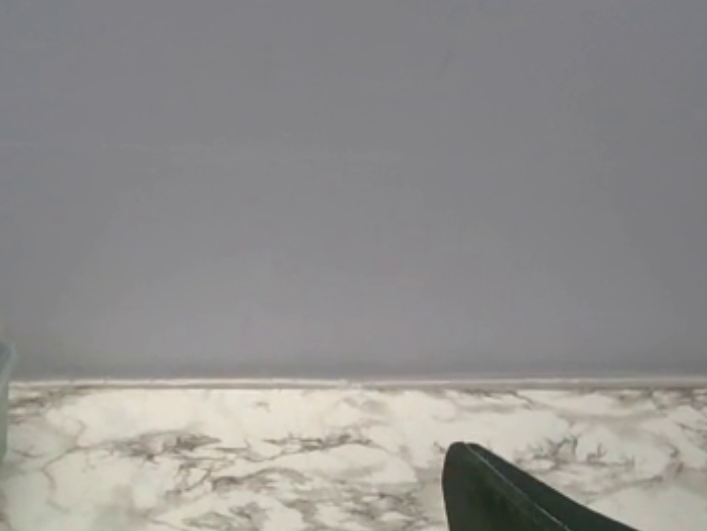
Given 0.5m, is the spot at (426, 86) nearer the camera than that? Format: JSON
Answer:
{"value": false}
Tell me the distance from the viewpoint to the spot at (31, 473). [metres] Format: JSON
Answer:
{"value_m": 0.630}
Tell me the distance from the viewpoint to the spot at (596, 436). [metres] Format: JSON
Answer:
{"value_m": 0.814}
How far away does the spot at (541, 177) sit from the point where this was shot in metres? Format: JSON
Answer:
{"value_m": 0.749}
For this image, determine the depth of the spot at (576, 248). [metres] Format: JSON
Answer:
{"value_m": 0.804}
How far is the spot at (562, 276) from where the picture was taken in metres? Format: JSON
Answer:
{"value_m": 0.820}
